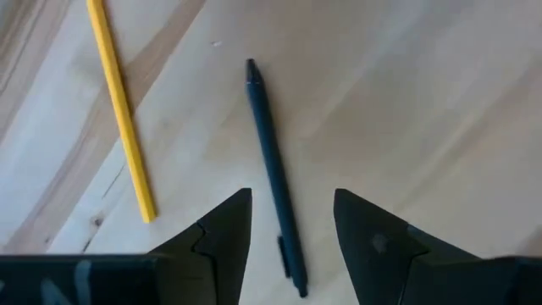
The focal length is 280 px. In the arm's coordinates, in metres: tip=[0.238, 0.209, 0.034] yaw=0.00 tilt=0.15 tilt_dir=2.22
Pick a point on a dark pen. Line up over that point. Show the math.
Dark pen: pixel (273, 169)
Where the gripper would land: (298, 170)
Error right in the picture ≈ -0.014 m
Error up in the picture ≈ 0.000 m
Picture right, in the arm's axes = (cos(yaw), sin(yaw)) = (cos(0.00), sin(0.00)) = (1.000, 0.000)
Picture up, in the arm's axes = (-sin(yaw), cos(yaw)) = (0.000, 1.000)
Move = error right × picture right + error up × picture up = -0.014 × (1.000, 0.000) + 0.000 × (0.000, 1.000) = (-0.014, 0.000) m
Target = tip + move = (0.238, 0.209) + (-0.014, 0.000) = (0.224, 0.209) m
Distance to move = √((-0.014)² + 0.000²) = 0.014 m
Already lined up (within 0.02 m)? 0.014 < 0.02, so yes
